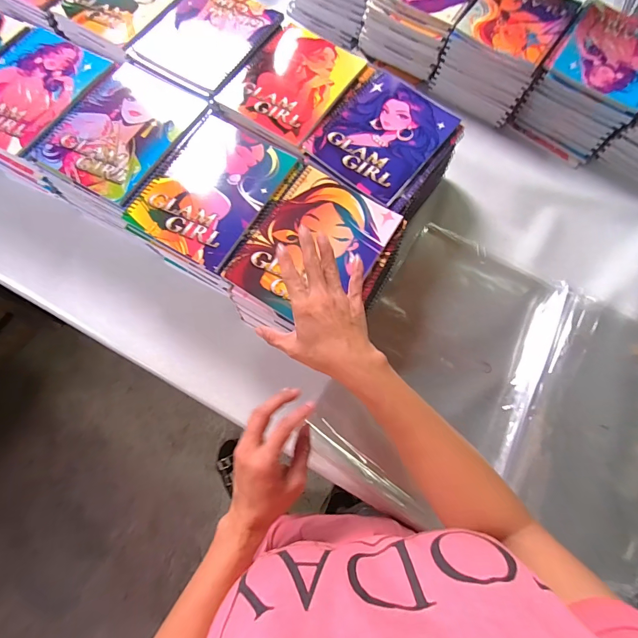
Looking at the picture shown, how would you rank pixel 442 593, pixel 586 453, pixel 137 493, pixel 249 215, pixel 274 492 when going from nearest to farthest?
1. pixel 442 593
2. pixel 274 492
3. pixel 249 215
4. pixel 586 453
5. pixel 137 493

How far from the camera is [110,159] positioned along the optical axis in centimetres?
46.7

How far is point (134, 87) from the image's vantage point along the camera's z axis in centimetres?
50.2

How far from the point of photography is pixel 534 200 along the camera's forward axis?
604 millimetres

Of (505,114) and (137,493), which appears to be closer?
(505,114)

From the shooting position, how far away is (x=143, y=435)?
1.205m

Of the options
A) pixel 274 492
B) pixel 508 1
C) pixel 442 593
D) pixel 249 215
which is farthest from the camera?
pixel 508 1

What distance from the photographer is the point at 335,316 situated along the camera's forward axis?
36.8 cm

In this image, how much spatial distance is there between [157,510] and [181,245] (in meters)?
1.038

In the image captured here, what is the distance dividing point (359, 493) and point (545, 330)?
1.170ft

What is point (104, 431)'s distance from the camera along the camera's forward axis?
1196 mm

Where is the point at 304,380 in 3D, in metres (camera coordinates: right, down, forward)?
(-0.020, 0.082, 0.505)

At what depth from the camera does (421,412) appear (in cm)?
34.3

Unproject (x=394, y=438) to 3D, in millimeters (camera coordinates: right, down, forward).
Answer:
(70, 109, 347)

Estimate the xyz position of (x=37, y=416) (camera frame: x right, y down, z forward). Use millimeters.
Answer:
(-968, 331, 1247)

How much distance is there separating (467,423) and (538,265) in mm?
282

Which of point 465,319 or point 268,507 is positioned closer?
point 268,507

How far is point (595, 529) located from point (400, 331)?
352mm

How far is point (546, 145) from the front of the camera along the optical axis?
0.648m

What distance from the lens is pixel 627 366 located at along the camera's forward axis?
1.773 feet

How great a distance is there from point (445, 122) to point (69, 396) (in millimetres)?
1357

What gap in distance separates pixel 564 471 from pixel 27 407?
156.3 centimetres

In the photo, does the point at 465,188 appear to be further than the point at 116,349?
Yes
